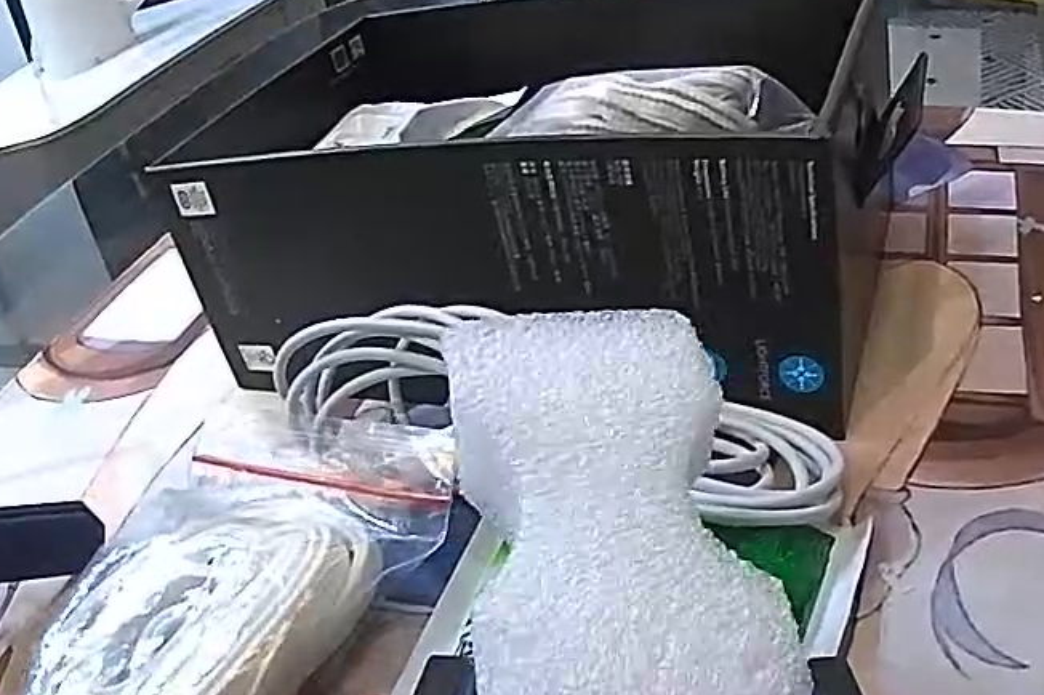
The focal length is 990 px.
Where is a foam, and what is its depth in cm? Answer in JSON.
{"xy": [638, 663], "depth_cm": 10.9}
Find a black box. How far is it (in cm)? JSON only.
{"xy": [762, 236], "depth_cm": 18.8}
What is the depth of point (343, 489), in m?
0.218
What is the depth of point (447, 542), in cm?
21.2
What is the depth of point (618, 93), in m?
0.201
